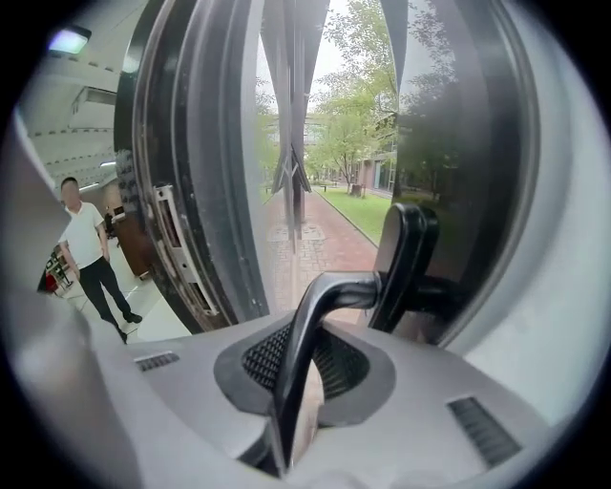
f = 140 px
The range from the camera to the spot at x=332, y=264 is 2.11m.
As far as I can tell, the spot at x=320, y=269 is 1.98m from the camera.
The spot at x=358, y=266 appears at a camera distance of 2.02m.
